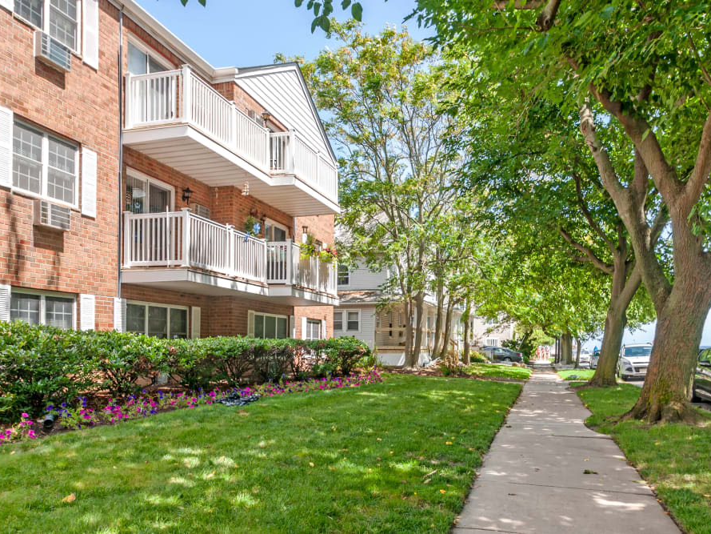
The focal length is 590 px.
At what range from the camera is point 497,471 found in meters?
6.10

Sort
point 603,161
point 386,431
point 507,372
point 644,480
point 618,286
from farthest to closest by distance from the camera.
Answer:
1. point 507,372
2. point 618,286
3. point 603,161
4. point 386,431
5. point 644,480

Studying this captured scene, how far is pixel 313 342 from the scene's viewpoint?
15554mm

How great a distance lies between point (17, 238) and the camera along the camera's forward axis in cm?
975

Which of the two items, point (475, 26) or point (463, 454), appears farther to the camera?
point (475, 26)

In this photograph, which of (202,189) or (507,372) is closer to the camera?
(202,189)

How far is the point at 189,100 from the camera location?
12151 millimetres

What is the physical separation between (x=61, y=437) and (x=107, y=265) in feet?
17.8

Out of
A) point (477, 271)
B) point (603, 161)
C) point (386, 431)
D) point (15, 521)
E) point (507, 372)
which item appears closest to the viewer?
point (15, 521)

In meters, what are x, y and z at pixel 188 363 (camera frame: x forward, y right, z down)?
(10.45, -2.94, 1.69)

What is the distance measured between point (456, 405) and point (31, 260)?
7937 millimetres

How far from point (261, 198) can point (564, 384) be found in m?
12.1

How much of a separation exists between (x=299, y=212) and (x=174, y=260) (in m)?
7.75

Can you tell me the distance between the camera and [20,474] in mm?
5290

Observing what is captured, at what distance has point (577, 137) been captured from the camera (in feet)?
44.6

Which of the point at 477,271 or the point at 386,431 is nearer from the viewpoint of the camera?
the point at 386,431

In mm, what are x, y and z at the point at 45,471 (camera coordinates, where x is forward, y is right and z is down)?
(5381, -2804, 1851)

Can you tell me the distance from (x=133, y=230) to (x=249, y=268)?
3329 millimetres

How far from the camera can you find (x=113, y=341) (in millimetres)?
9164

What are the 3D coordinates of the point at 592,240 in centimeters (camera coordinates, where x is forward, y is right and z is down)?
(2026, 820, -91)

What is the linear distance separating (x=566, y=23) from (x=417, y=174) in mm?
17200

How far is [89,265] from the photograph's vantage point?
1122 cm

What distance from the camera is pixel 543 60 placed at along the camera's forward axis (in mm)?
7620
